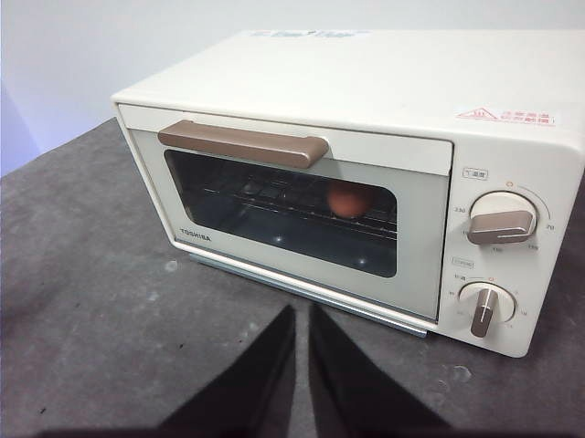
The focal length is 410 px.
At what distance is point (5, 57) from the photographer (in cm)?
110.3

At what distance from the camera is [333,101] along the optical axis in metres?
0.288

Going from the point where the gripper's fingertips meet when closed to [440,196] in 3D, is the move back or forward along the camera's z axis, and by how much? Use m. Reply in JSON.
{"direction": "forward", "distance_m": 0.138}

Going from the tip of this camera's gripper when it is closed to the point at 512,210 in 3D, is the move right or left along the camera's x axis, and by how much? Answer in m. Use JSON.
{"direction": "right", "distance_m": 0.121}

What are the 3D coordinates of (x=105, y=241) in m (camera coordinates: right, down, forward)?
(-0.252, 0.031, 0.538)

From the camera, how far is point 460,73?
29.8 cm

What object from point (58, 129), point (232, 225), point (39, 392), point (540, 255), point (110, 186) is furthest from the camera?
point (58, 129)

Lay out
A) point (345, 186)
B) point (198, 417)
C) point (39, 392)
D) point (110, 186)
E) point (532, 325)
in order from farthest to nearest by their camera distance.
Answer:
point (110, 186) → point (39, 392) → point (345, 186) → point (532, 325) → point (198, 417)

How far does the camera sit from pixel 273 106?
29.7 cm

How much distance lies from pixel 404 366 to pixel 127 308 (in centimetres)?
28.5

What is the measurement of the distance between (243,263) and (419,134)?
24.5cm

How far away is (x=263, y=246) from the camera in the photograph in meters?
0.391

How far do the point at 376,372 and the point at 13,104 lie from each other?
1.468 m

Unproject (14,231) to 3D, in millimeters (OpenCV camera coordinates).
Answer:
(-405, 19, 586)

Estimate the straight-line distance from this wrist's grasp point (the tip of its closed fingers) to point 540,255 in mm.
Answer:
190

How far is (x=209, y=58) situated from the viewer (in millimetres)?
419

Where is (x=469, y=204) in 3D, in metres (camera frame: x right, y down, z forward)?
(0.103, -0.008, 0.252)

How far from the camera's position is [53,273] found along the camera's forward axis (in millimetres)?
498

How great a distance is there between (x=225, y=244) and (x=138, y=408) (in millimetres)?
163

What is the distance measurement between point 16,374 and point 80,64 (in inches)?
32.72

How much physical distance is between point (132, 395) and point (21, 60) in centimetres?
109.1

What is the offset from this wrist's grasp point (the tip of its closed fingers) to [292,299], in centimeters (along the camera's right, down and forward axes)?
(-0.8, 5.4, 29.5)

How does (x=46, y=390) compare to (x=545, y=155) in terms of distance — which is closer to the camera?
(x=545, y=155)

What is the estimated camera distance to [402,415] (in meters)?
0.068

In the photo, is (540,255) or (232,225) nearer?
(540,255)

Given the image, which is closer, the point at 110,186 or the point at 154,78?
the point at 154,78

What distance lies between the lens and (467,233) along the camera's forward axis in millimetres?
245
